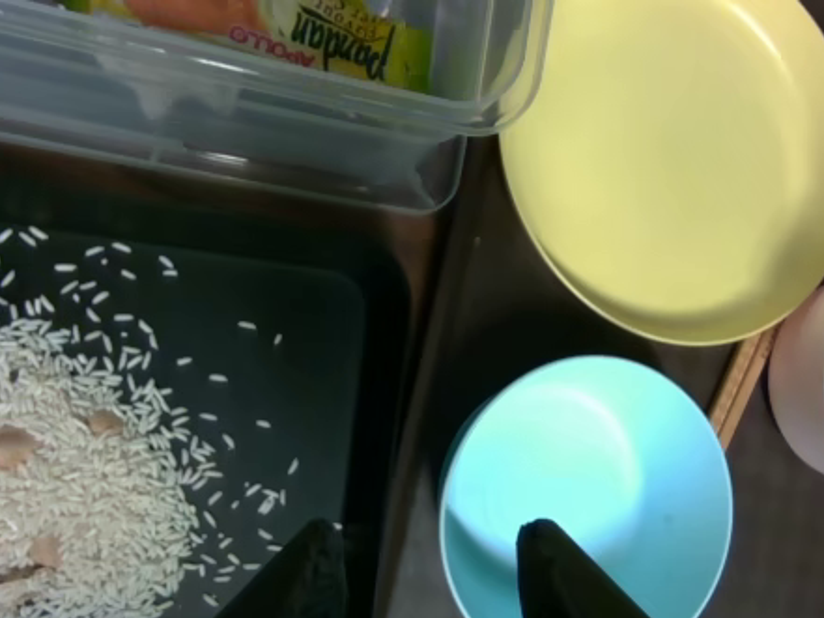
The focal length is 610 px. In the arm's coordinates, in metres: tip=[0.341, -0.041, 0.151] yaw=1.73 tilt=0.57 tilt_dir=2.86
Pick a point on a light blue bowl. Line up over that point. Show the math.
Light blue bowl: pixel (591, 450)
Spot straight below the gripper: (322, 439)
Error right in the image: about 0.119 m
Error up in the image: about -0.007 m
Image right, in the arm's axes = (cos(yaw), sin(yaw)) = (cos(1.73), sin(1.73)) = (-0.159, 0.987)
Image up, in the arm's axes = (-sin(yaw), cos(yaw)) = (-0.987, -0.159)
Move = error right * image right + error up * image up = 0.119 * (-0.159, 0.987) + (-0.007) * (-0.987, -0.159) = (-0.012, 0.119) m
New position = tip + move = (0.341, -0.041) + (-0.012, 0.119) = (0.329, 0.078) m
Distance to move = sqrt((-0.012)^2 + 0.119^2) = 0.120 m
Lined up already (within 0.02 m)? 0.120 >= 0.02, so no
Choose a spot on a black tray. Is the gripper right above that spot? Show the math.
Black tray: pixel (312, 282)
Spot straight below the gripper: (322, 439)
Error right in the image: about -0.005 m
Error up in the image: about 0.065 m
Image right, in the arm's axes = (cos(yaw), sin(yaw)) = (cos(1.73), sin(1.73)) = (-0.159, 0.987)
Image up, in the arm's axes = (-sin(yaw), cos(yaw)) = (-0.987, -0.159)
Move = error right * image right + error up * image up = -0.005 * (-0.159, 0.987) + 0.065 * (-0.987, -0.159) = (-0.063, -0.015) m
New position = tip + move = (0.341, -0.041) + (-0.063, -0.015) = (0.278, -0.056) m
Distance to move = sqrt((-0.063)^2 + (-0.015)^2) = 0.065 m
Lined up (within 0.02 m)? 0.065 >= 0.02, so no
